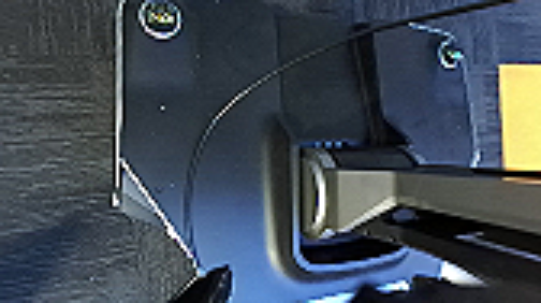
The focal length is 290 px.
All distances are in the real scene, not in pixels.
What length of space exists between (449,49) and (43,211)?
2.913 feet

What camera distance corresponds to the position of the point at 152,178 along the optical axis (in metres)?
0.382

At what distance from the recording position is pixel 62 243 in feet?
1.972

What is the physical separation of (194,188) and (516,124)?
4.076ft

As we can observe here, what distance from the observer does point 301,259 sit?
412 mm

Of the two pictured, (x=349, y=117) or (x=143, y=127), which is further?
(x=349, y=117)

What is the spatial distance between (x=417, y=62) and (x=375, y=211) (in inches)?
15.70

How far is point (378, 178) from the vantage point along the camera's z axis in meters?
0.296

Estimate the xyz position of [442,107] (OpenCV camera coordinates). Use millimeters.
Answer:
(350, -102, 571)

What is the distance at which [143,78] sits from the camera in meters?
0.391

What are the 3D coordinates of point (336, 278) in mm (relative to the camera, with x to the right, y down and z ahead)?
(108, 185, 446)

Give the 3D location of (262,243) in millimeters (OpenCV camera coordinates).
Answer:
(-6, 120, 413)

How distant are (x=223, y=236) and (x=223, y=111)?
178 mm

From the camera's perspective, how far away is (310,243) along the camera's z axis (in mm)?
462

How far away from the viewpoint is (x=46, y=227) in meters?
0.597

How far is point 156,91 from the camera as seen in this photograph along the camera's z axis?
39.5cm

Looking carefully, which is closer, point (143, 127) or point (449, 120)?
point (143, 127)

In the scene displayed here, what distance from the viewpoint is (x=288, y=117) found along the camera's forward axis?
48.2cm

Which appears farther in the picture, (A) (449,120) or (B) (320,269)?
(A) (449,120)

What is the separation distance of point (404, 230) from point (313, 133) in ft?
0.808

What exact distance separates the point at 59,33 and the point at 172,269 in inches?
22.93
